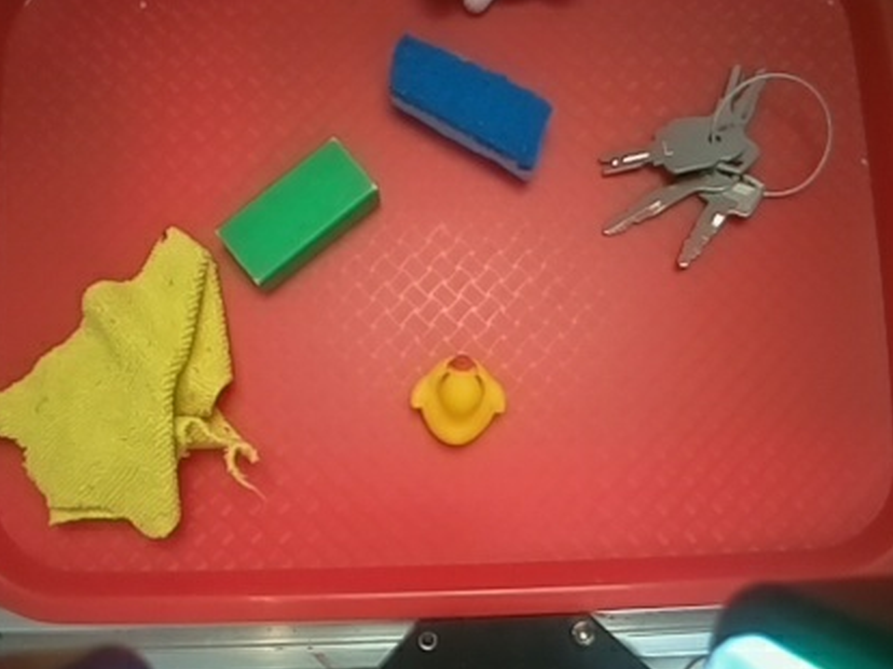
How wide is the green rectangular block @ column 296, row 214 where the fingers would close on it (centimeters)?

3.1 centimeters

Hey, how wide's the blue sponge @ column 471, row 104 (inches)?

About 1.2 inches.

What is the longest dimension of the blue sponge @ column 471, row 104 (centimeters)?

around 6.8 centimeters

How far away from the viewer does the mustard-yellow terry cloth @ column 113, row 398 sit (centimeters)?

Looks like 25.5 centimeters.

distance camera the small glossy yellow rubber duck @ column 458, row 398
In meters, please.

Roughly 0.256 meters.

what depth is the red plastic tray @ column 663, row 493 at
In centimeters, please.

Its depth is about 27.8 centimeters.

